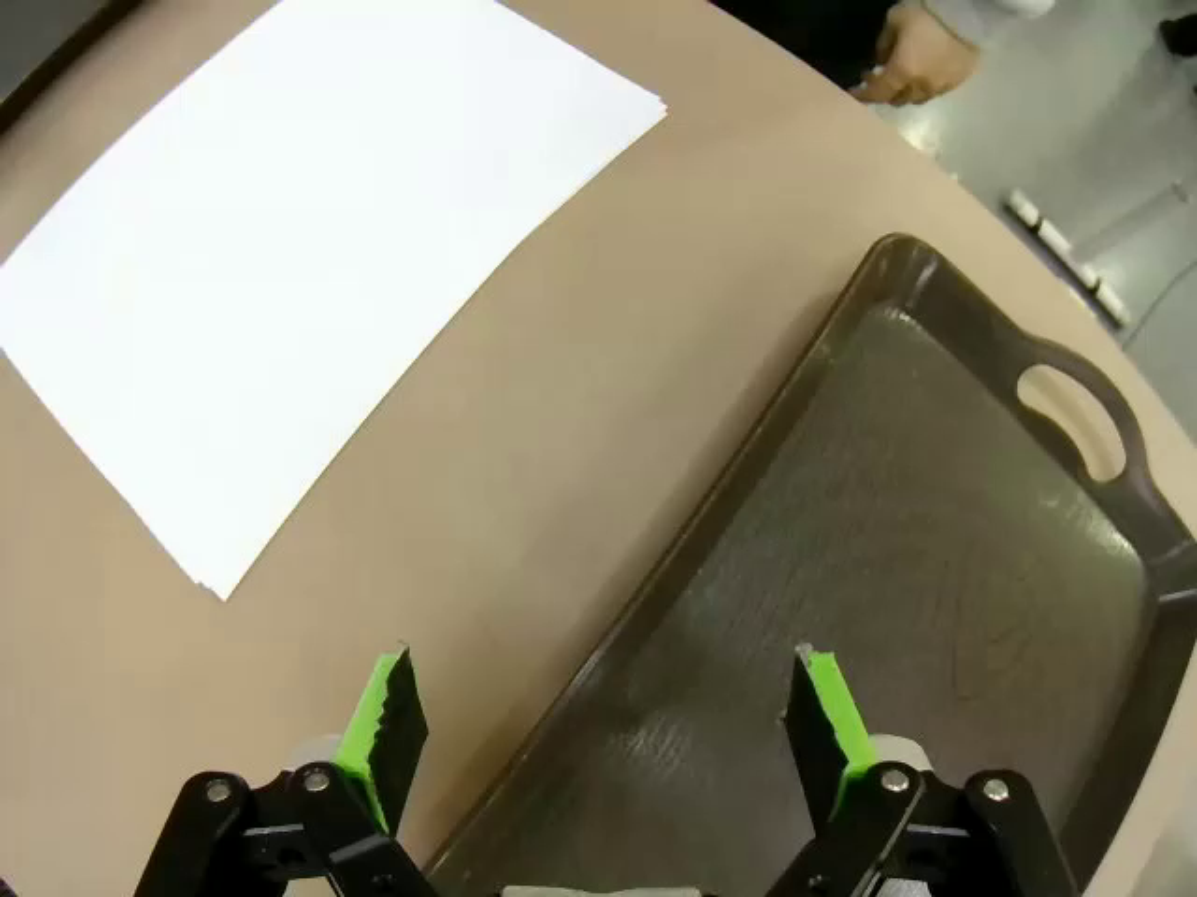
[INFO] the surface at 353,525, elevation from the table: 0mm.
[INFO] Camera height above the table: 252mm.
